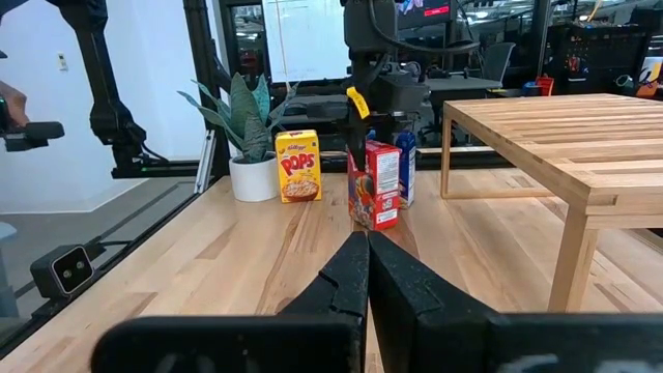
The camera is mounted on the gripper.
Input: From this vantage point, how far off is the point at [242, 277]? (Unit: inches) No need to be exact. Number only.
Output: 16
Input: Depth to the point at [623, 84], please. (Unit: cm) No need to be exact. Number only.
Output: 204
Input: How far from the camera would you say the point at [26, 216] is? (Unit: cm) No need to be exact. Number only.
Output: 228
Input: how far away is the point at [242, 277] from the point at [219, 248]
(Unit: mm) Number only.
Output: 89
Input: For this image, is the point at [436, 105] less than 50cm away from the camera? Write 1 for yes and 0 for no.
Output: 0
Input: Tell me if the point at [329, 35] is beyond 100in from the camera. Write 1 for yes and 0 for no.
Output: 1
